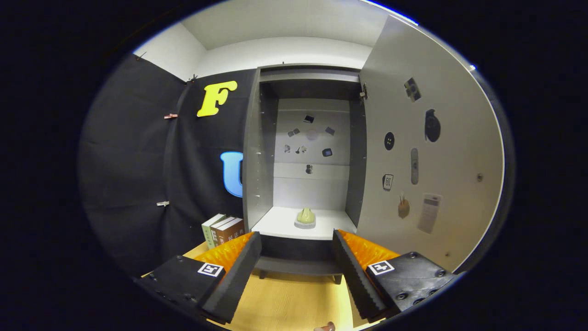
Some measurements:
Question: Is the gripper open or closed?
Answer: Open

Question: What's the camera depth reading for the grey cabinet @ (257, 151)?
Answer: ~482 mm

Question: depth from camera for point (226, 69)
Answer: ~847 mm

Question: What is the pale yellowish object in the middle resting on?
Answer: A white surface inside a cabinet

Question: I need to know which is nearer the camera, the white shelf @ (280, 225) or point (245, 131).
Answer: point (245, 131)

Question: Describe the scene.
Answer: A wide-angle view shows an open cabinet with a pale yellowish object on its white bottom surface, and various stickers or pictures on the back panel and open door. To the left, a black cloth carries a yellow letter F and a blue U-shaped piece, with some books standing below. Two black and orange gripper fingers with square markers reach in from the bottom, above a light wooden surface.

